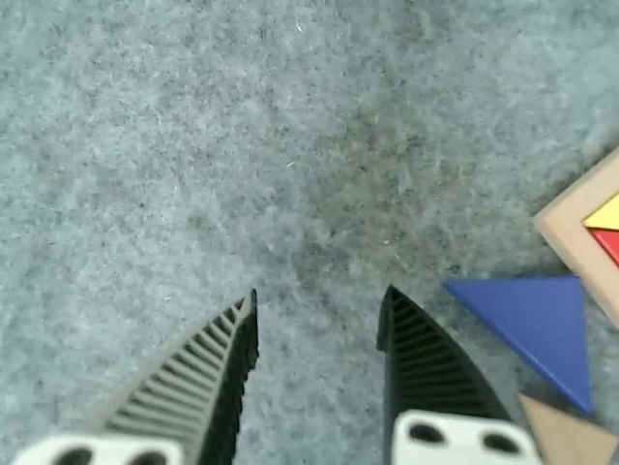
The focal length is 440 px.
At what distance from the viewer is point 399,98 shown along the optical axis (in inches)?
6.50

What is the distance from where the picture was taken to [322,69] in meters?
0.167

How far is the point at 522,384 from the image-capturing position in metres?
0.171

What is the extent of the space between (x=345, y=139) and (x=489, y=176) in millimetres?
56

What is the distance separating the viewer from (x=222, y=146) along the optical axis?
0.174 metres

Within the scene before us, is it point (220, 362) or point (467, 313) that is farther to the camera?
point (467, 313)

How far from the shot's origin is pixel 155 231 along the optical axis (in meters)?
0.180

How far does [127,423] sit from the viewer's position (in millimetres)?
77

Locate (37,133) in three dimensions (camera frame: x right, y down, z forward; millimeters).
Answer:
(-108, -39, 181)

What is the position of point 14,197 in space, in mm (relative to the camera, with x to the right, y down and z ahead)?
(-119, -13, 184)

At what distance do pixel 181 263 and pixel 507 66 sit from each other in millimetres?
145

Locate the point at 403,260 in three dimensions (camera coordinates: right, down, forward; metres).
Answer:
(0.041, 0.012, 0.172)

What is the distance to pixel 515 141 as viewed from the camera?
0.165 m

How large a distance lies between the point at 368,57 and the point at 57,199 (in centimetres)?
13.8

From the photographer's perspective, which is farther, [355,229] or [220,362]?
[355,229]

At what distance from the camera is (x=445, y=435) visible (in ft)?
0.237

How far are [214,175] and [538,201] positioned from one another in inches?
4.95

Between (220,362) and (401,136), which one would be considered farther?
(401,136)

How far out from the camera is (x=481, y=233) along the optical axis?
170 mm

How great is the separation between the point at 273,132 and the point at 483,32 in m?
0.084

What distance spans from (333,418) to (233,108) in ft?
0.429
